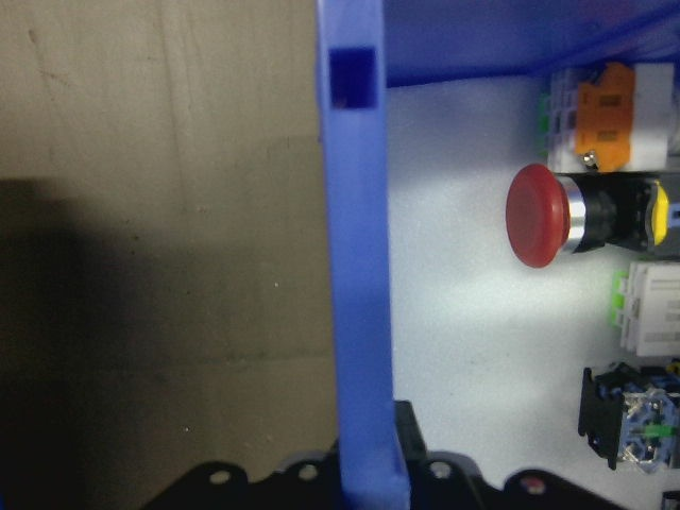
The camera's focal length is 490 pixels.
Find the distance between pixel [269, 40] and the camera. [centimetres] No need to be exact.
25 cm
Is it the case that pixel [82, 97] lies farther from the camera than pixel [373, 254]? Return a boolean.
true
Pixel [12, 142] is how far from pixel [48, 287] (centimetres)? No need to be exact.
8 cm
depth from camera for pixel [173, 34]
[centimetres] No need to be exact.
25 cm
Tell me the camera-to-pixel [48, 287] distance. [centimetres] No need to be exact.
27 cm
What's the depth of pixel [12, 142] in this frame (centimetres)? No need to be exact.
26 cm
